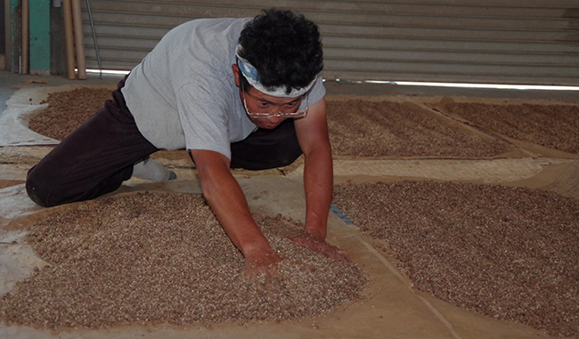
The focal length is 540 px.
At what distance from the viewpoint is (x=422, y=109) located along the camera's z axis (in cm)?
475

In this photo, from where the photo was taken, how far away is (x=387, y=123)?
167 inches

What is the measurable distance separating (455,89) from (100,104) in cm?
356

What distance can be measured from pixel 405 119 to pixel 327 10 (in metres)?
1.71

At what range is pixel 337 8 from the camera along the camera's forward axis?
5.45 meters

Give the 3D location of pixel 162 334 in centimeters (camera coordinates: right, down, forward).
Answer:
(-37, 48, 156)

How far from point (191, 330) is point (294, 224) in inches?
35.1

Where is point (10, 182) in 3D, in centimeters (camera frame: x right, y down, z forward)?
(-139, 7, 269)

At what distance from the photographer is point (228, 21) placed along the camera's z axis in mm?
2023

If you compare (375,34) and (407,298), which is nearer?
(407,298)

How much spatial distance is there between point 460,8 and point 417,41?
1.83 feet

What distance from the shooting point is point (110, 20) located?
516 centimetres

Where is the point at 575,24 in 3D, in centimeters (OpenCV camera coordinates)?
(307, -156, 579)

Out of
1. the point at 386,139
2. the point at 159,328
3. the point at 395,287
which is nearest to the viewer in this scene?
the point at 159,328

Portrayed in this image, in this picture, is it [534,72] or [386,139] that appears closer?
[386,139]

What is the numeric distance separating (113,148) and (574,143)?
10.7 feet

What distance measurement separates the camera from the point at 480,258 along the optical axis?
83.2 inches

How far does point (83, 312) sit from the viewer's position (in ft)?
5.27

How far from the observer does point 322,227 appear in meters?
2.10

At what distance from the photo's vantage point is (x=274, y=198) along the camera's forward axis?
8.70ft

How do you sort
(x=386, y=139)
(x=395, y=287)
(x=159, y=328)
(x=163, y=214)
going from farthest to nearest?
(x=386, y=139) → (x=163, y=214) → (x=395, y=287) → (x=159, y=328)

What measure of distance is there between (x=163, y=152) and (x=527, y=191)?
216 cm
